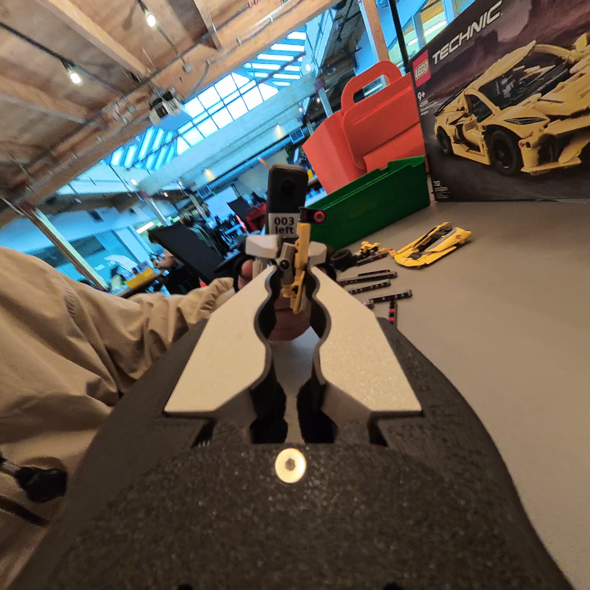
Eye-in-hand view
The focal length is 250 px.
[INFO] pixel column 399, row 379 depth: 0.2 feet.
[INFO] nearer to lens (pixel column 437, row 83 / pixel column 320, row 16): Pixel column 437, row 83.
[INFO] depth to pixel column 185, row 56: 13.1 feet.
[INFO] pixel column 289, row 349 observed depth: 1.1 feet.
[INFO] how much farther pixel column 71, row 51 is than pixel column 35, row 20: 1.7 feet.
